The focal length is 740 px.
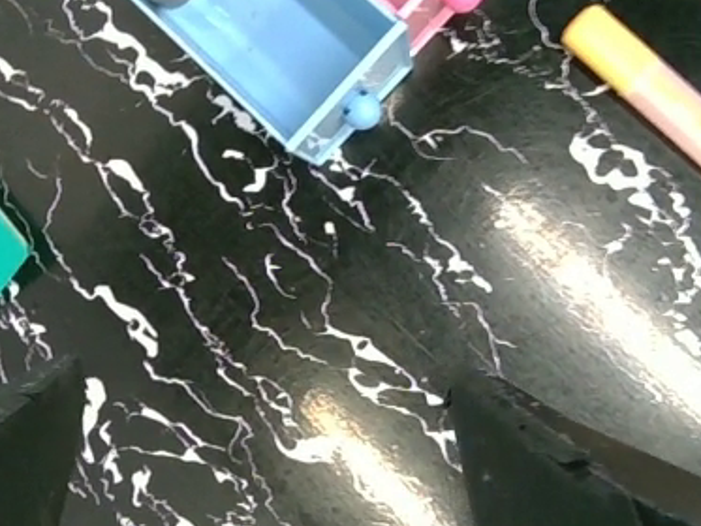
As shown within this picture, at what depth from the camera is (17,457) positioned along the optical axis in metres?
0.103

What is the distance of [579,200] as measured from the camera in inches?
15.51

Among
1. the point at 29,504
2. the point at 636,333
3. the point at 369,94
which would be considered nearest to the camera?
the point at 29,504

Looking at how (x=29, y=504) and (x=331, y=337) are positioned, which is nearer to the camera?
(x=29, y=504)

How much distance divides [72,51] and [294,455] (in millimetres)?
266

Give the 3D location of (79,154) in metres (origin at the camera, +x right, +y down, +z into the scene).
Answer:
(-0.158, -0.063, 0.415)

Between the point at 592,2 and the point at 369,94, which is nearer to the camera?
the point at 369,94

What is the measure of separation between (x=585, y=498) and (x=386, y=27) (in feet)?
0.967

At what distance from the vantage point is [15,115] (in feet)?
1.373

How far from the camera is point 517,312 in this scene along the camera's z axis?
1.298 feet

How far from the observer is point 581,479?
8.9 centimetres

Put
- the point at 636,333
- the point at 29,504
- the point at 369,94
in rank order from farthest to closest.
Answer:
the point at 636,333 → the point at 369,94 → the point at 29,504

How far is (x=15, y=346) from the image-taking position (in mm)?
416

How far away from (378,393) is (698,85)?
0.228 m

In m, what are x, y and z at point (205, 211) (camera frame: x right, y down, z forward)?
(-0.082, -0.029, 0.409)

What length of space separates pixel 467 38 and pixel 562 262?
129mm

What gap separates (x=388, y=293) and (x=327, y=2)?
160 mm

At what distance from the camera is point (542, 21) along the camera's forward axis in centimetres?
39.7

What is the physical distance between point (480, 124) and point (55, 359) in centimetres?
27.4

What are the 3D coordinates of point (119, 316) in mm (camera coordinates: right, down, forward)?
(-133, 31, 412)

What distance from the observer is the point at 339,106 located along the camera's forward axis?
0.338m

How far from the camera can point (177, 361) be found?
1.341 feet

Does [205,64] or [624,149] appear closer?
[205,64]
